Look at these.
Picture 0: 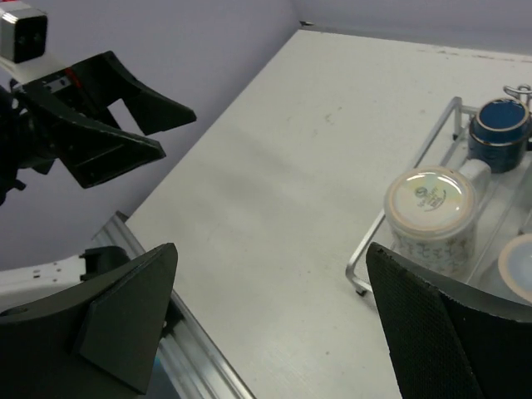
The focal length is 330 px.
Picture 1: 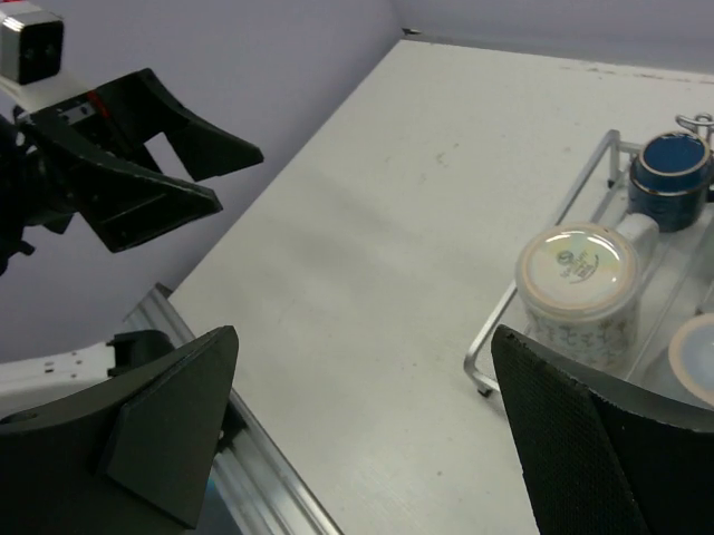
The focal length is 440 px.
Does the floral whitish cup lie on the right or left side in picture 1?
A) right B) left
A)

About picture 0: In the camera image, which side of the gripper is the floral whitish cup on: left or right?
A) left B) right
B)

